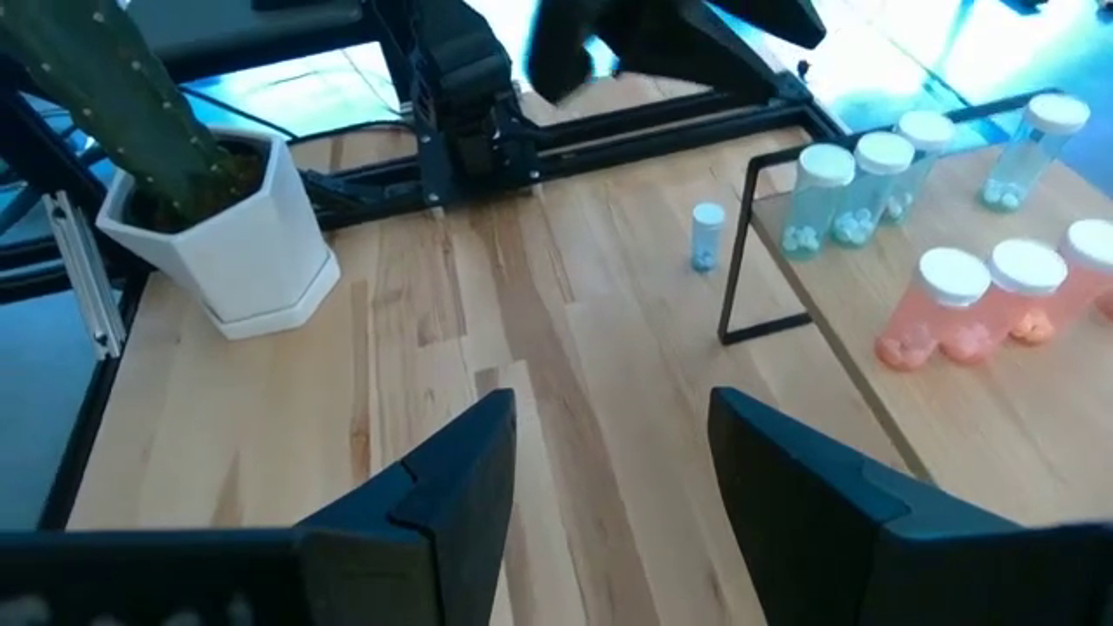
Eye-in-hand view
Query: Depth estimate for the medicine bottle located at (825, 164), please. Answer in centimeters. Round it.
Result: 28 cm
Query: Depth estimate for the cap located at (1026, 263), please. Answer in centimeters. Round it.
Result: 23 cm
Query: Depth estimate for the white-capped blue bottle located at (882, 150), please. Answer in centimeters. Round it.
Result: 28 cm
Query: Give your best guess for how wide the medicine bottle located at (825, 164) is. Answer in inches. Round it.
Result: 1 in
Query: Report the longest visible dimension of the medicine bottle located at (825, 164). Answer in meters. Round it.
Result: 0.07 m
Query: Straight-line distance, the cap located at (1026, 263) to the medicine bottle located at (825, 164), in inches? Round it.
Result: 4 in
